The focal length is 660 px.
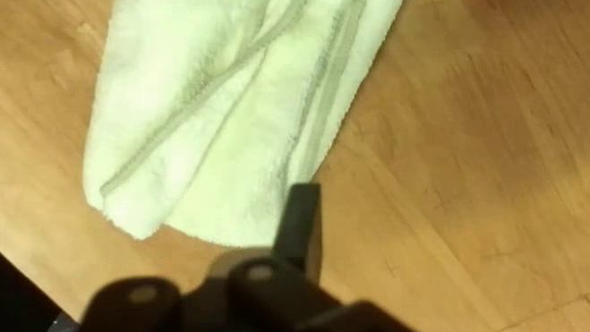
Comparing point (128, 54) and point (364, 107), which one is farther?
point (364, 107)

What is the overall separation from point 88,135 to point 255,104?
0.09 meters

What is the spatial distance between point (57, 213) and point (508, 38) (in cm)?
26.1

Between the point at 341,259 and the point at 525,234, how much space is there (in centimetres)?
10.0

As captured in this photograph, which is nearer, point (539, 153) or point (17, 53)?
point (539, 153)

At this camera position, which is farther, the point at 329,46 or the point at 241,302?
the point at 329,46

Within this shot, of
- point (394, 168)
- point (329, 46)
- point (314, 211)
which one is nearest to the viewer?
point (314, 211)

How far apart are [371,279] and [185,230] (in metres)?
0.11

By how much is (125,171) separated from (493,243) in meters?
0.19

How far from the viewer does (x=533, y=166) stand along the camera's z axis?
1.018 feet

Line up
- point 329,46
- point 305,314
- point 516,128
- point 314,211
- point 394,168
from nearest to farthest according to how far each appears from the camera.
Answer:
point 305,314 < point 314,211 < point 329,46 < point 516,128 < point 394,168

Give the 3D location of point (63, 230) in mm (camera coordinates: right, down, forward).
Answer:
(-128, 35, 392)

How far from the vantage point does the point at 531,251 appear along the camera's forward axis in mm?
336

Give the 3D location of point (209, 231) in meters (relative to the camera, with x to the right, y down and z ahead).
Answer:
(-0.041, 0.031, 0.331)

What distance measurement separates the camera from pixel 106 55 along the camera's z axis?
0.30 m

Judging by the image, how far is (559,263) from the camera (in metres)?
0.34

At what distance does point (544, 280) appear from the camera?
0.34 metres

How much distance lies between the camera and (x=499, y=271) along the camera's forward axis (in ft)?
1.14

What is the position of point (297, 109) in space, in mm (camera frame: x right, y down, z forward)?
(2, -25, 286)

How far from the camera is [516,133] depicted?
0.30 meters

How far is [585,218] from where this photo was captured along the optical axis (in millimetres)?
319

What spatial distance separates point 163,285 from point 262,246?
0.685ft

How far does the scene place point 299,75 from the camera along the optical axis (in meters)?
0.28
